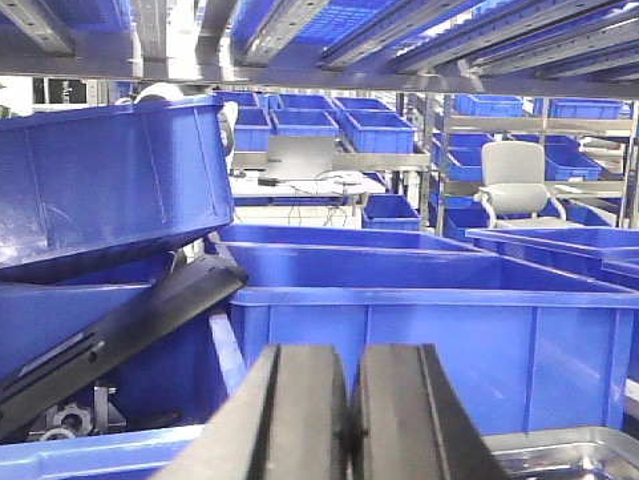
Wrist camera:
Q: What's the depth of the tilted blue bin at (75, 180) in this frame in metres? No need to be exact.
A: ~0.80 m
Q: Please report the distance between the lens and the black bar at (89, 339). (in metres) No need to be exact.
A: ~0.64 m
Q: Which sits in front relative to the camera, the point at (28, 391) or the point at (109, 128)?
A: the point at (28, 391)
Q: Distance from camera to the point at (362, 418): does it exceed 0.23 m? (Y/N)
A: N
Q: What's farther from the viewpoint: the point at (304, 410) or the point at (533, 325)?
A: the point at (533, 325)
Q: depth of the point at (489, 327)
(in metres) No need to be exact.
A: ~0.71 m
